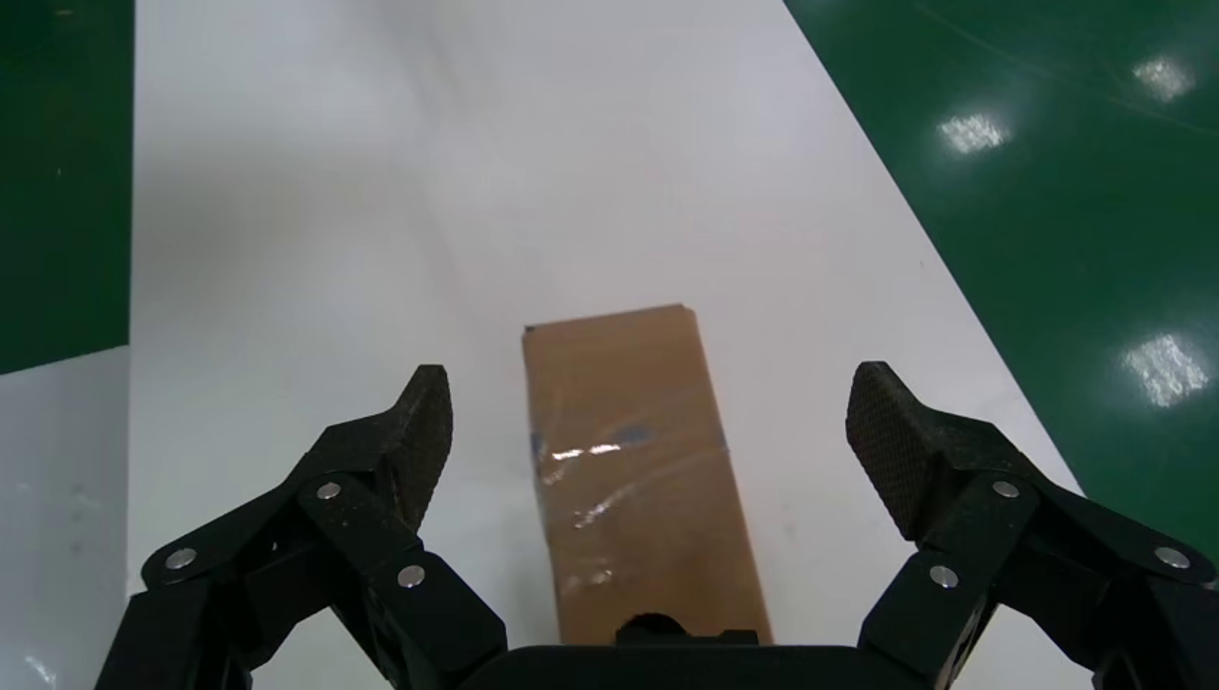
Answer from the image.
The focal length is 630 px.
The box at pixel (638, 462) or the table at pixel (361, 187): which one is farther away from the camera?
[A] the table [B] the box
A
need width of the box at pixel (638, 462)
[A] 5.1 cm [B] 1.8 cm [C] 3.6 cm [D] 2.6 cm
A
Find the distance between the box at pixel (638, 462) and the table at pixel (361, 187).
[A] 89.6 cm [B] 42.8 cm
B
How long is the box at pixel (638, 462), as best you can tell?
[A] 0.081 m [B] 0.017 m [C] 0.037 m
A
